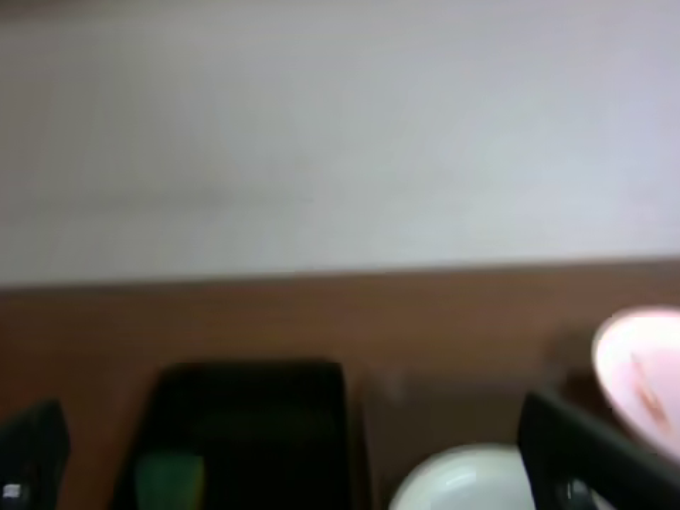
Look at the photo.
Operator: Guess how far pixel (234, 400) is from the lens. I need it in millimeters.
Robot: 463mm
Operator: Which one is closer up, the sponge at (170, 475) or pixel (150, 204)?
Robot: the sponge at (170, 475)
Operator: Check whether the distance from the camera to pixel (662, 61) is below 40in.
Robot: yes
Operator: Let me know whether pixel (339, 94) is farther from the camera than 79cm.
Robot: no
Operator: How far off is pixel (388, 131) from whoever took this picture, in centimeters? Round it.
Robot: 57cm
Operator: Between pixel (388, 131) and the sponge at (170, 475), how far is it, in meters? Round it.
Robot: 0.44m
